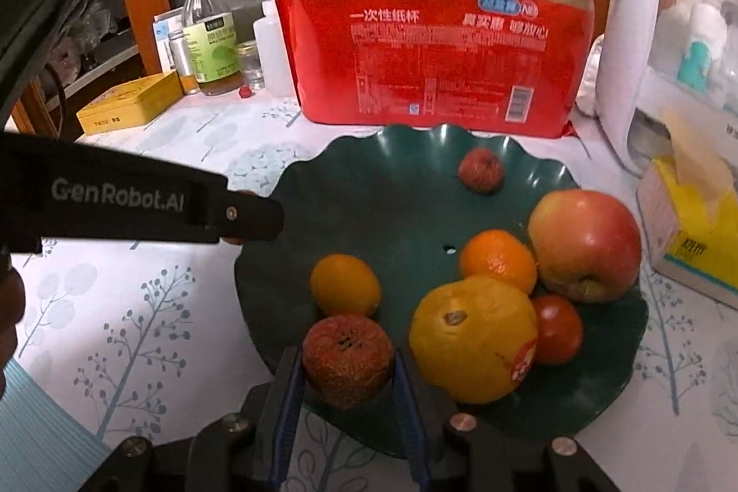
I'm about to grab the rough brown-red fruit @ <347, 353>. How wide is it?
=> 30 millimetres.
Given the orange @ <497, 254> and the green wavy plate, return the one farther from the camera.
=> The green wavy plate.
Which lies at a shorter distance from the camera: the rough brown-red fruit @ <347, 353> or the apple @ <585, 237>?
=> The rough brown-red fruit.
